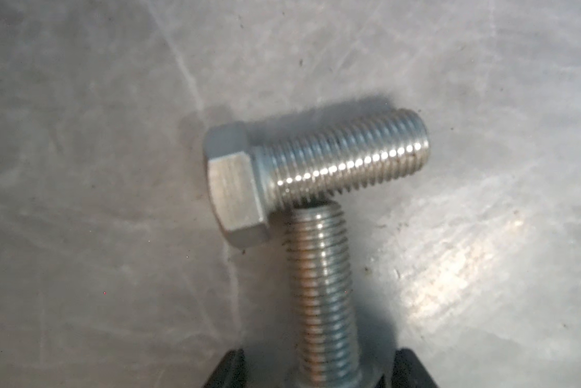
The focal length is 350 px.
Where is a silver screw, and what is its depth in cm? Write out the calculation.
Position in the image: (261, 179)
Endpoints: (209, 192), (428, 135)
Span in the image = √((428 − 209)² + (192 − 135)²) = 226 px
True span ≈ 5.0 cm
Depth = focal length × true span / span in the image = 350 × 5.0 / 226 = 7.7 cm
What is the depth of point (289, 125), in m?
0.093
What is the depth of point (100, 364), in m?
0.096
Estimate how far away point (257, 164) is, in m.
0.074
